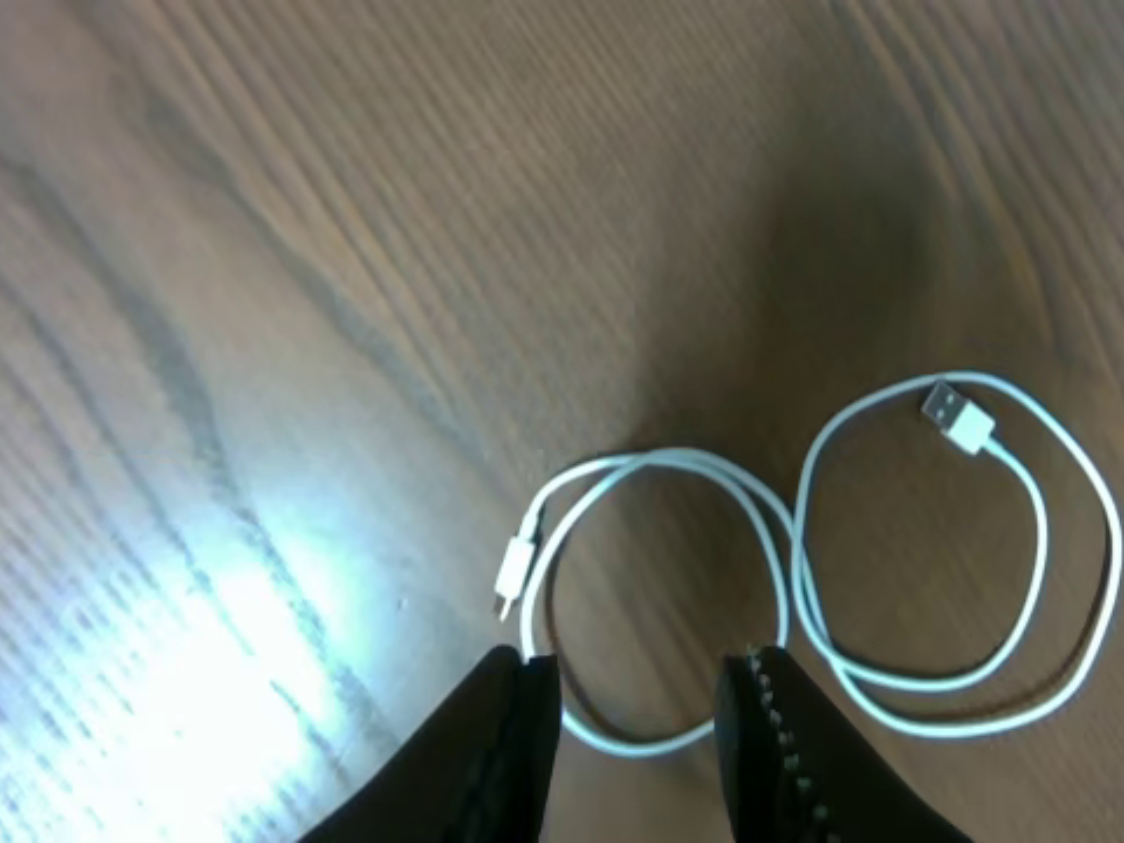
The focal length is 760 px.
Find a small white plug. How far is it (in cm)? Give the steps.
Pixel: (954, 413)
Opposite edges: (928, 396), (986, 439)
Apparent span = √((986 - 928)² + (439 - 396)²) = 72 px
Physical span ≈ 2.5 cm
Distance from the camera = focal length × physical span / apparent span = 760 × 2.5 / 72 = 26.4 cm
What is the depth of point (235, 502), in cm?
22.0
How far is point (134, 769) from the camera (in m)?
0.214
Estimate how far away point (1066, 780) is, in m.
0.265
